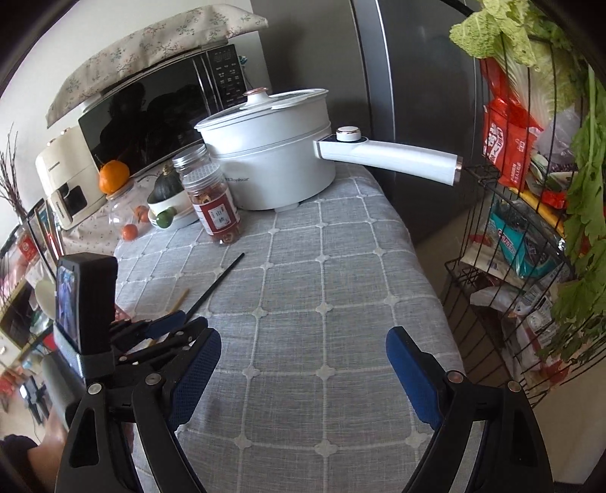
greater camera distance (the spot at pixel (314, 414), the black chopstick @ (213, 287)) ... The black chopstick @ (213, 287)
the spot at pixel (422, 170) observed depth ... 24 centimetres
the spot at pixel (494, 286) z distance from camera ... 26 centimetres
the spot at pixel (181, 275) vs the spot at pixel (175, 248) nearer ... The spot at pixel (181, 275)
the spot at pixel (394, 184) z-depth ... 47 centimetres
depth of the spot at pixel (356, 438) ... 14 centimetres
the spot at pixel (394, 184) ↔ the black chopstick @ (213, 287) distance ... 42 centimetres
